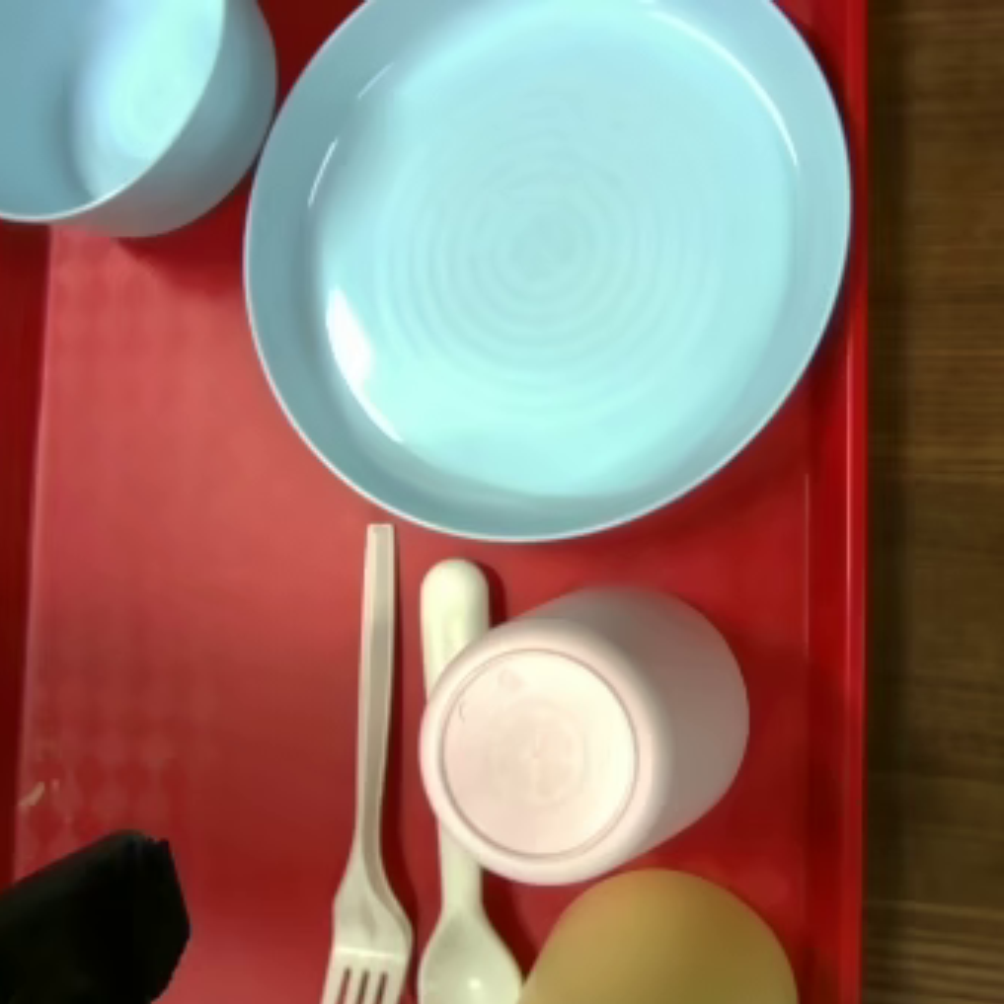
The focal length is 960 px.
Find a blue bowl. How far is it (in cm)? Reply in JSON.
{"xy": [549, 250], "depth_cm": 29.9}
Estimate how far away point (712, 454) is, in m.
0.27
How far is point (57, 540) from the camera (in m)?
0.34
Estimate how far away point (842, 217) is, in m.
0.26
